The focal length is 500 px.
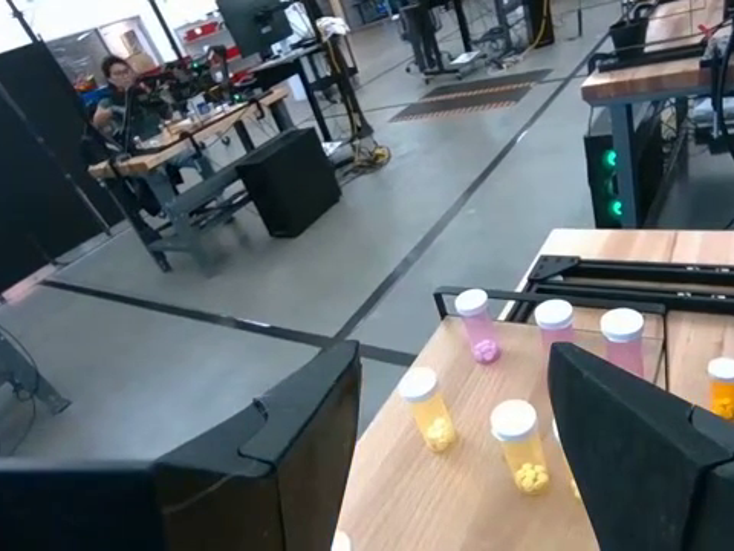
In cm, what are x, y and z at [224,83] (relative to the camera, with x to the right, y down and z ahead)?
(-99.4, -135.2, 360.7)

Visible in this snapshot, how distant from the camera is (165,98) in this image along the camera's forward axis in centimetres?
342.4

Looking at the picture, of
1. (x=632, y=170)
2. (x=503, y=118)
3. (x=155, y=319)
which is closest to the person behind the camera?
(x=632, y=170)

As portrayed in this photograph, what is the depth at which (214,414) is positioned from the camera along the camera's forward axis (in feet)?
6.852

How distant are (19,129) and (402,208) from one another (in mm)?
3118

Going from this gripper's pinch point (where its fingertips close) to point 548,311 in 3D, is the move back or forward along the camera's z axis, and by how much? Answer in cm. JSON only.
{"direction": "forward", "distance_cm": 23.2}

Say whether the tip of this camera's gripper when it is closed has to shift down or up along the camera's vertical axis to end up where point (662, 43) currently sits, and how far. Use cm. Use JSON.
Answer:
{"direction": "up", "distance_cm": 69.5}

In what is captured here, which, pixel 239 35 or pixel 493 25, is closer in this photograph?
pixel 239 35

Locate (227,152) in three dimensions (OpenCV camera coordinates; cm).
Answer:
(-104.7, -93.4, 388.8)

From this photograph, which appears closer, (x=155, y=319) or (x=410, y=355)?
(x=410, y=355)

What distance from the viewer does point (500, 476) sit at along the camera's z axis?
1.025 ft

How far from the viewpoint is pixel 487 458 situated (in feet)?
1.079

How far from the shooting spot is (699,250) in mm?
621

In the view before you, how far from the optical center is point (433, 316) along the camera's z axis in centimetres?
210.4

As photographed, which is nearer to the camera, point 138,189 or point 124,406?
point 124,406

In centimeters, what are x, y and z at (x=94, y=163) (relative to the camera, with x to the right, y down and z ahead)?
(-176.9, -73.5, 342.4)

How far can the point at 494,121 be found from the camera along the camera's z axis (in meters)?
3.774

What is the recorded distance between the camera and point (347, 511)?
337 mm

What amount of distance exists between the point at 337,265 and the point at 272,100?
1.441 m

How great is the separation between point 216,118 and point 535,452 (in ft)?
10.977

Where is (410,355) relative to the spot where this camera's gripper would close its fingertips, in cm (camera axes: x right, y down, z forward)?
(15.6, 29.8, 184.7)

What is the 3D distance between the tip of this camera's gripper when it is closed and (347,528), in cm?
26.6

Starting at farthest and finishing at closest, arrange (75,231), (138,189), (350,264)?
1. (75,231)
2. (138,189)
3. (350,264)

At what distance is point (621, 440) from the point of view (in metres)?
0.073

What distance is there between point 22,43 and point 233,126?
199.4 cm

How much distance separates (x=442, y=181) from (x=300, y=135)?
0.967 metres

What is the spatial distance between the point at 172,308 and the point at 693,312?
2.990 metres
